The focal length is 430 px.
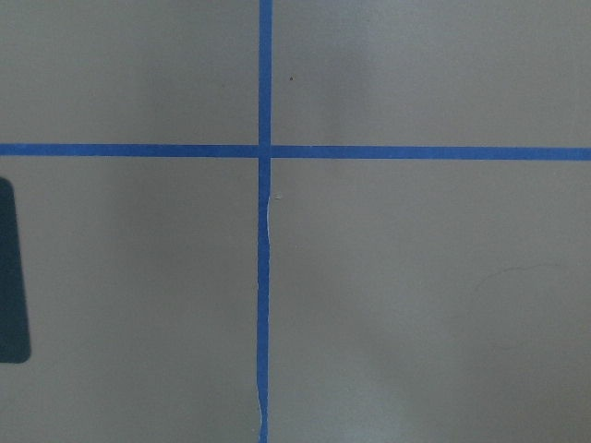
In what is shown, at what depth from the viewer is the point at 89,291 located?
1.205 feet

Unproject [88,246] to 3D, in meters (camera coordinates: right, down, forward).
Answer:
(-0.176, 0.023, 0.362)

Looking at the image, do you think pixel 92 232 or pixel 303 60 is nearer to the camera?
pixel 303 60

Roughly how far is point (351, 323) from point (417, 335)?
0.06 meters

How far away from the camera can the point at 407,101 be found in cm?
33.7

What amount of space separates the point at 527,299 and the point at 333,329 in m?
0.16

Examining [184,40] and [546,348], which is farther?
[546,348]

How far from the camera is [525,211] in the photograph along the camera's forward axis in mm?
346

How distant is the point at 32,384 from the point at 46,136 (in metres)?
0.22

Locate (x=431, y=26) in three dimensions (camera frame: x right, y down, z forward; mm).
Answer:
(105, -150, 329)

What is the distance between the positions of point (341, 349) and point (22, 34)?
1.207 feet

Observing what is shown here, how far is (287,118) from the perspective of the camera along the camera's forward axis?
342 millimetres

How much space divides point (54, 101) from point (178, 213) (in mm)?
136

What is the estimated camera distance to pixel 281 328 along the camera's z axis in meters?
0.37

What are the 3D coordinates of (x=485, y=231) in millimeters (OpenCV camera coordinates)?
(155, 9, 349)

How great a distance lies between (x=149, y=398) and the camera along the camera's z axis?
0.38 metres

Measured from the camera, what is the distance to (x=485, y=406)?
0.37 m

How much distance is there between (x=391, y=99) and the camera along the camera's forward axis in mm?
337

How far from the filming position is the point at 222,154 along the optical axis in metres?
0.35

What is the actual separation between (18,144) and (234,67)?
190 mm

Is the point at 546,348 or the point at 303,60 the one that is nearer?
the point at 303,60
